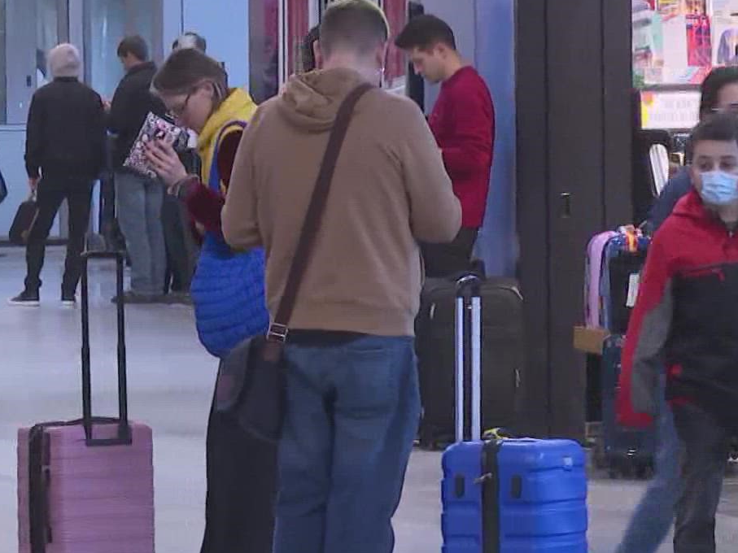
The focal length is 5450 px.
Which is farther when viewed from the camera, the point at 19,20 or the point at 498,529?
the point at 19,20

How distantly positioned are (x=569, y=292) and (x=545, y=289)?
0.10 metres

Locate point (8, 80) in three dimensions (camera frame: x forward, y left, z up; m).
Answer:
(51.02, 3.38, 1.83)

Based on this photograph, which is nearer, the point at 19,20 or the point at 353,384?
the point at 353,384

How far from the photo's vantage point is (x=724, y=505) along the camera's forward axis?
19.8 m

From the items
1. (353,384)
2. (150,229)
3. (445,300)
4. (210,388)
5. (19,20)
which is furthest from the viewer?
(19,20)

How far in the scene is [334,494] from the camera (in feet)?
41.7

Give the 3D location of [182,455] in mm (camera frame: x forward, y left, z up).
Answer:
(22674, 776, -744)

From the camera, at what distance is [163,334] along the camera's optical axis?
33798mm

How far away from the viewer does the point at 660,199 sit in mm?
17515

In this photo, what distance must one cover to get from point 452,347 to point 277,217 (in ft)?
32.4

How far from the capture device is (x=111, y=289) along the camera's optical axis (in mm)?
40982

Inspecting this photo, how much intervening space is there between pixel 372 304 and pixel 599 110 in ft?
34.2

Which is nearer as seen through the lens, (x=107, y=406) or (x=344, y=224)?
(x=344, y=224)

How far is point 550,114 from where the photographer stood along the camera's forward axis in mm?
23002

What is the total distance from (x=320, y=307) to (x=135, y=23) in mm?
38374

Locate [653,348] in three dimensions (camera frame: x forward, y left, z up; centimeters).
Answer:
(1362, -71, -18)

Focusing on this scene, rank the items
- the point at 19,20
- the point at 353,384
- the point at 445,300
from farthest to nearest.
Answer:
the point at 19,20
the point at 445,300
the point at 353,384

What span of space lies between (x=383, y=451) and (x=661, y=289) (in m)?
1.18

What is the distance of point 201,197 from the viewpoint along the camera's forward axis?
14999mm

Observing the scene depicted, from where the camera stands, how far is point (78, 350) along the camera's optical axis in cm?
3132

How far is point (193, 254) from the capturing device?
65.4ft

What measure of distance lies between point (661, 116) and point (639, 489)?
10.4ft
